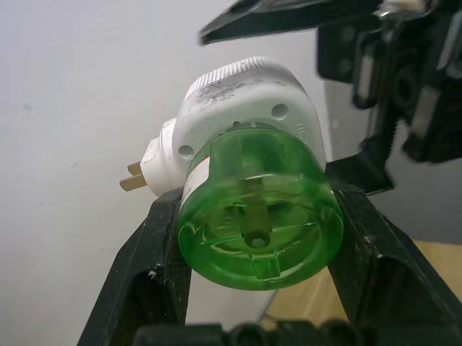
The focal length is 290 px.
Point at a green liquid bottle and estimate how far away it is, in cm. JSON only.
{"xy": [260, 223], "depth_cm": 7.0}
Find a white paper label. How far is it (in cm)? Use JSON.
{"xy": [198, 176], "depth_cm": 7.5}
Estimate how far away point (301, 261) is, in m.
0.077
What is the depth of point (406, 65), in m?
0.100
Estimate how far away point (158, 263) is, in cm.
6.1
